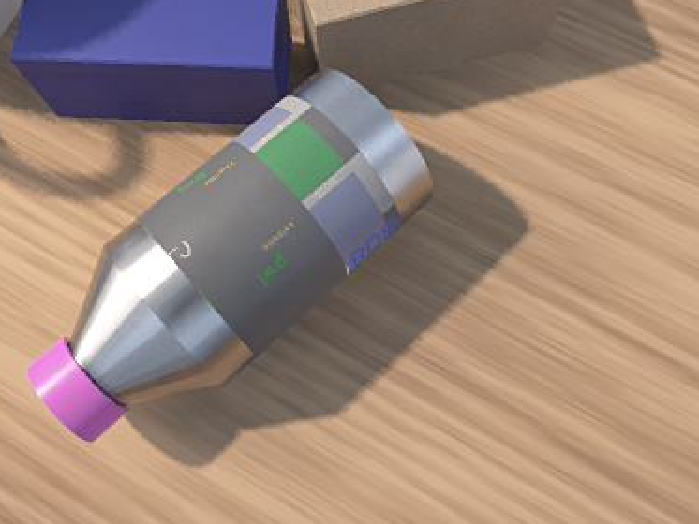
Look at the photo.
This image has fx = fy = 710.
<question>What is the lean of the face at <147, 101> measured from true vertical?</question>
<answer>0°</answer>
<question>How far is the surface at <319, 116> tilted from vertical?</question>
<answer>76°</answer>
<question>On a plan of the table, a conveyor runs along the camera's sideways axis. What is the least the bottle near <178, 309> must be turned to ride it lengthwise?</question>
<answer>43°</answer>
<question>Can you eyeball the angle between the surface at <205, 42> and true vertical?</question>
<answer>90°</answer>
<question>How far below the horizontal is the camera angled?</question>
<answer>75°</answer>
